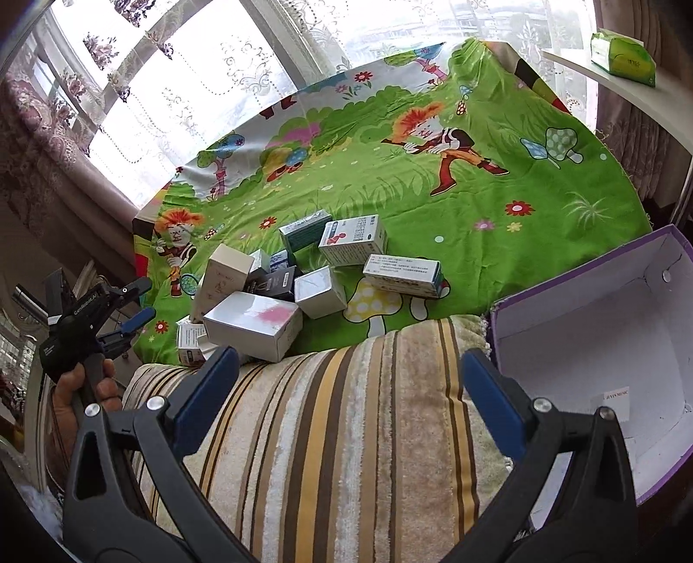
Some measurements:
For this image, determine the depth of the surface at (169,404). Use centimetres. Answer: About 6.3 cm
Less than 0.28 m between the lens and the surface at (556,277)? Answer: Yes
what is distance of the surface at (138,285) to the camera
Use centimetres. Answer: About 23.4 cm
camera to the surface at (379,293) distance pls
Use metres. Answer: About 0.282 m
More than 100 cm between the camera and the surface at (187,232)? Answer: No
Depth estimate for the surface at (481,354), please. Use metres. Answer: About 0.096 m
